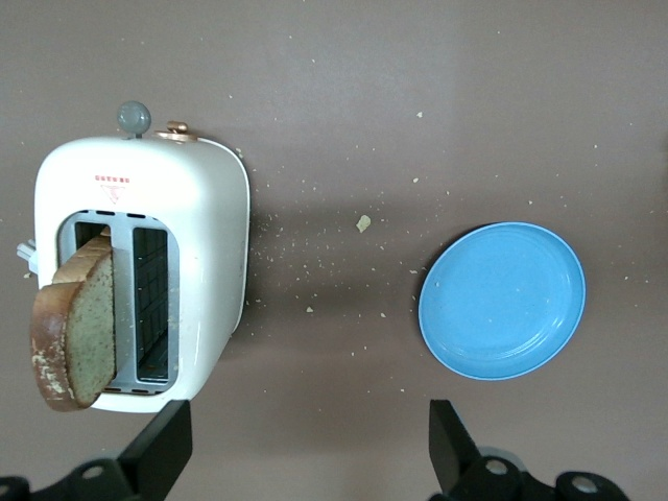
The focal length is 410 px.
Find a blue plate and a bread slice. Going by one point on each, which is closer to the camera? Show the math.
Blue plate: at (502, 297), depth ~ 48.8 cm
Bread slice: at (73, 308), depth ~ 25.3 cm
Depths: 25.3 < 48.8
Closer to the camera: bread slice
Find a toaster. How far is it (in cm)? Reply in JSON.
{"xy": [168, 192], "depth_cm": 28.6}
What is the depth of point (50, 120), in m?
0.419
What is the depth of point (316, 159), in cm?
44.1
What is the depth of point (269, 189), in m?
0.447
